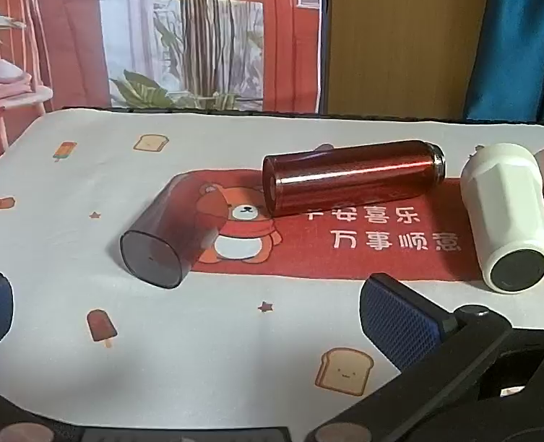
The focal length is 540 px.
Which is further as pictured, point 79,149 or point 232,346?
point 79,149

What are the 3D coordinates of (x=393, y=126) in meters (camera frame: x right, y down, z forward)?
(0.173, -0.129, 0.738)

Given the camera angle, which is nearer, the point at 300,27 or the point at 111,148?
the point at 111,148

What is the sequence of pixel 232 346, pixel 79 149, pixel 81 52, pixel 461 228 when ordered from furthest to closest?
pixel 81 52 → pixel 79 149 → pixel 461 228 → pixel 232 346

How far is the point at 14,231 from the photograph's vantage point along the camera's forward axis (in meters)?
0.526

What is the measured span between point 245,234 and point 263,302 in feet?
0.320

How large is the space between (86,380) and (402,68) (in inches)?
26.63

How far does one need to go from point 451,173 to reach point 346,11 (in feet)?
1.210

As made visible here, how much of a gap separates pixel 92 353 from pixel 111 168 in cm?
28.8

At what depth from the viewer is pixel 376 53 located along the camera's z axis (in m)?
0.853

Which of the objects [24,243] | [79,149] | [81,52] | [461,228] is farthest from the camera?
[81,52]

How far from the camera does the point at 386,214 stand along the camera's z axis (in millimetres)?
576

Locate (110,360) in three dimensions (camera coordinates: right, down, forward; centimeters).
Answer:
(-12.4, 11.4, 40.7)

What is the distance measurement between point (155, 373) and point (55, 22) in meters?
0.694

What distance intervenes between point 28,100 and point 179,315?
658 millimetres

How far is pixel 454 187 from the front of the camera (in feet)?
2.030

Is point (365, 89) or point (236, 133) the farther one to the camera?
point (365, 89)

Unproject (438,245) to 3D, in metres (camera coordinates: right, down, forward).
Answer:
(0.171, 0.028, 0.536)

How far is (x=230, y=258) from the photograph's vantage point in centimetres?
51.5

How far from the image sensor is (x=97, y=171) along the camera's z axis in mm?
626

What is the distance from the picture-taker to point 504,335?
94mm

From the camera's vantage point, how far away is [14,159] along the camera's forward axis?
2.108 feet

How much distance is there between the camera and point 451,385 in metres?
0.079
